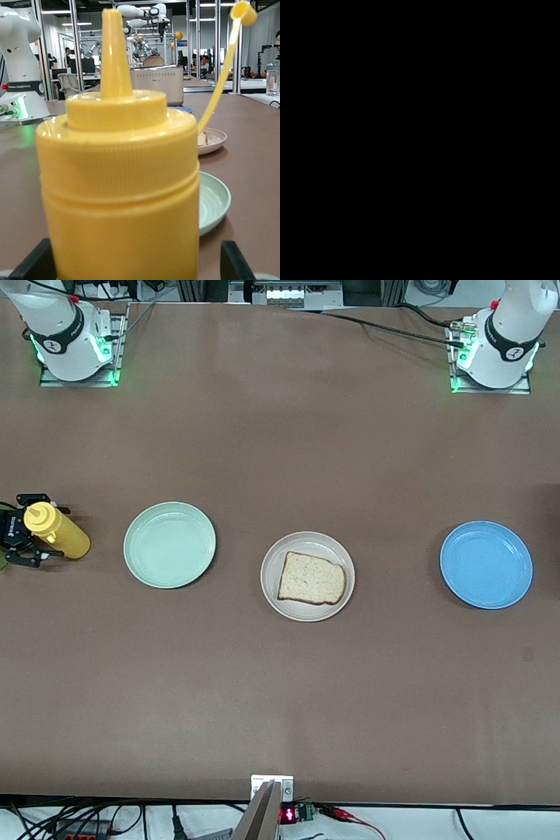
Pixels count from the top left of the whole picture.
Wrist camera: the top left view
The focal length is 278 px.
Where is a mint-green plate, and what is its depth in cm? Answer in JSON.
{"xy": [211, 201], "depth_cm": 35.9}
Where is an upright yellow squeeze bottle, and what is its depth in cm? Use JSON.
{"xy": [120, 208], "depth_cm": 8.3}
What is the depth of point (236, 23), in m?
0.147
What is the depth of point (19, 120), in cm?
100.5
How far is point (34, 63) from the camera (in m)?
1.038
